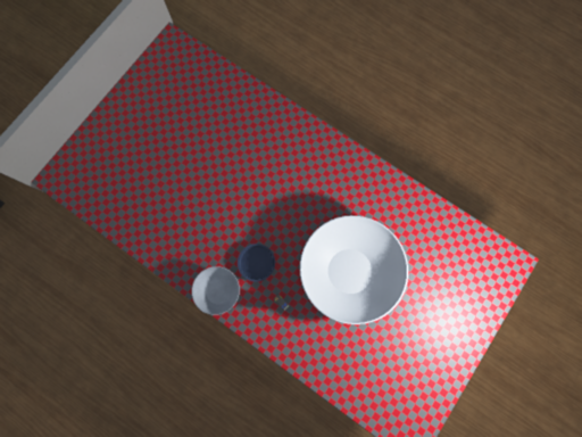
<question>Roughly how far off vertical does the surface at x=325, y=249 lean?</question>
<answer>52 deg</answer>
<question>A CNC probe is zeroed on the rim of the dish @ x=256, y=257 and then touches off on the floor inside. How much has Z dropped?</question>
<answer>0.6 in</answer>
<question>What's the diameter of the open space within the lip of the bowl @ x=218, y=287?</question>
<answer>4.4 in</answer>
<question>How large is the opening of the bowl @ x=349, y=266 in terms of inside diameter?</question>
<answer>9.8 in</answer>
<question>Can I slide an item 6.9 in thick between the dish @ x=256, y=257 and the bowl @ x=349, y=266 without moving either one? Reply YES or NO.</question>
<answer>NO</answer>
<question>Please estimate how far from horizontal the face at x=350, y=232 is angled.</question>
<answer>42 deg</answer>
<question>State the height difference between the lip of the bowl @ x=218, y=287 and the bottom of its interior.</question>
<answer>1.7 in</answer>
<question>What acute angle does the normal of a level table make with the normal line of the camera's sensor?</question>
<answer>12 deg</answer>
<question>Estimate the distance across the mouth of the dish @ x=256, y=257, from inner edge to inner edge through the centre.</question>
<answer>3.4 in</answer>
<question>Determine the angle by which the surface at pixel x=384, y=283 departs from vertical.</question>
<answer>50 deg</answer>
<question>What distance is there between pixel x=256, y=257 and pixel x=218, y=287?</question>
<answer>4.7 in</answer>
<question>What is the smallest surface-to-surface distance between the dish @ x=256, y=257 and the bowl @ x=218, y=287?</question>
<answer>0.8 in</answer>
